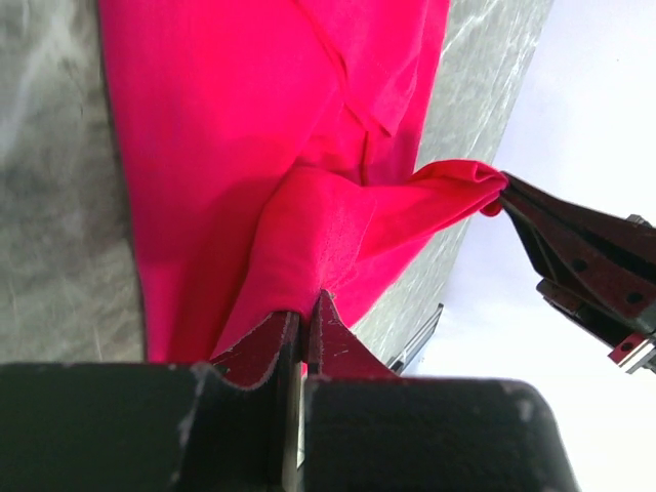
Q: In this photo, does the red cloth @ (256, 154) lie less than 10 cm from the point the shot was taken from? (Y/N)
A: N
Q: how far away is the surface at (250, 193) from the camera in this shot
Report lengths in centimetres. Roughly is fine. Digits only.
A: 18
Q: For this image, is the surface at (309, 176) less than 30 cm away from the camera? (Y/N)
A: Y
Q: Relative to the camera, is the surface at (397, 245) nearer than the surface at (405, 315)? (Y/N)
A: Y
